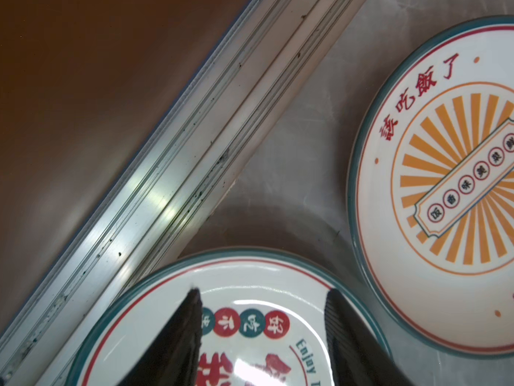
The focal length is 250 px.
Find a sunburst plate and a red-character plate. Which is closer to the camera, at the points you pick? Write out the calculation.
Sunburst plate: pixel (488, 182), depth ≈ 17.2 cm
Red-character plate: pixel (257, 279), depth ≈ 15.1 cm
Compare the depths: 15.1 < 17.2
Answer: red-character plate
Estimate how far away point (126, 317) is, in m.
0.14
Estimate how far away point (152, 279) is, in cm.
14.0
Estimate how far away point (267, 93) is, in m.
0.17
